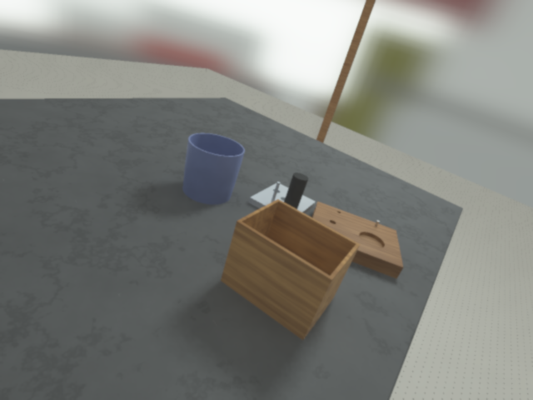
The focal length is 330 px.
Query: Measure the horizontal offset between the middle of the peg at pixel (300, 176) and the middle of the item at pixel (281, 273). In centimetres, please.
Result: 17.4
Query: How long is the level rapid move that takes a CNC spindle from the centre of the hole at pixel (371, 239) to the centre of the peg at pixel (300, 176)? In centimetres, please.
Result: 13.3
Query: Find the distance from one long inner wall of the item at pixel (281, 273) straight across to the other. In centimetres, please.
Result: 7.5
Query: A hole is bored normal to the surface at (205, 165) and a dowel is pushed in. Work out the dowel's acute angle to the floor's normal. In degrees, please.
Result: 88
